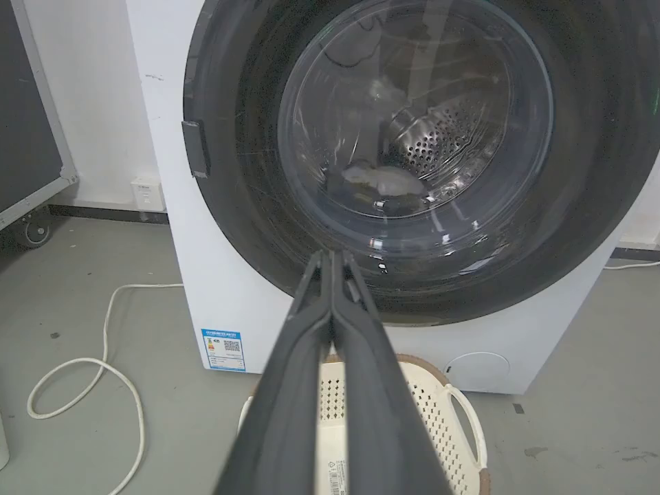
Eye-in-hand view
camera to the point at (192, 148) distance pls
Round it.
37 cm
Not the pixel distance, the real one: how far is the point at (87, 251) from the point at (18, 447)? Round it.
60 cm
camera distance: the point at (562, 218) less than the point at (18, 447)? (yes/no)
yes
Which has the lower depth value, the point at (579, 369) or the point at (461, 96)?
the point at (461, 96)
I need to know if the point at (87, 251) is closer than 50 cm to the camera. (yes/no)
no
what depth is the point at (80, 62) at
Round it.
87 cm
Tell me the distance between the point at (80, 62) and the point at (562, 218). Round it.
115 cm
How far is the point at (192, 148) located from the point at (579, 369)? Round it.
86 cm
